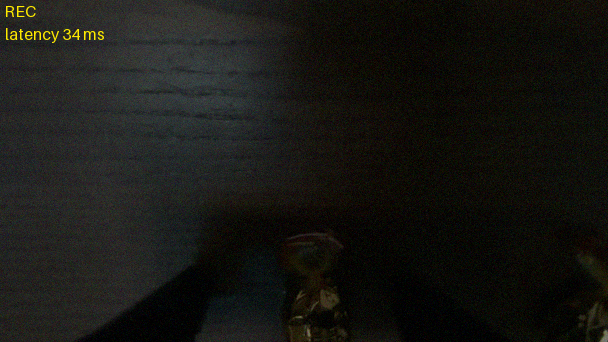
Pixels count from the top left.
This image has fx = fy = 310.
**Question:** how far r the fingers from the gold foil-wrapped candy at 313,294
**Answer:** Approximately 15 mm

